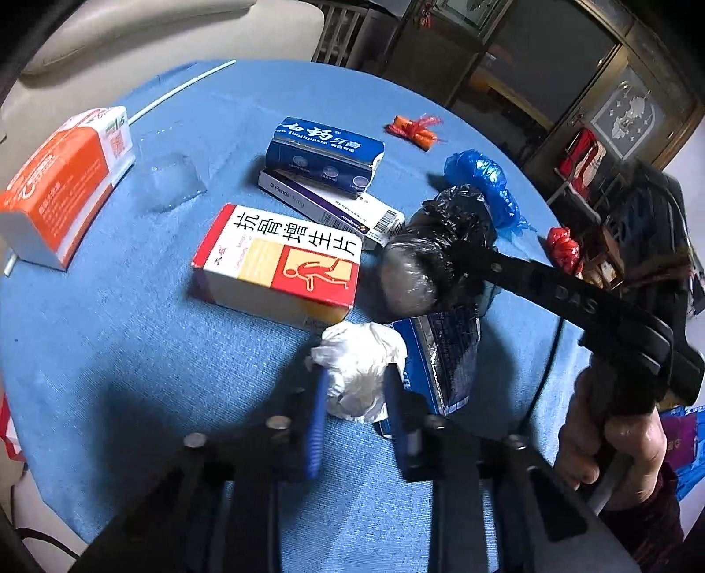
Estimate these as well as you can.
farthest of point (171, 150) and point (168, 373) - point (171, 150)
point (330, 87) vs point (335, 307) farther - point (330, 87)
camera-to-point (244, 252) distance - 12.4cm
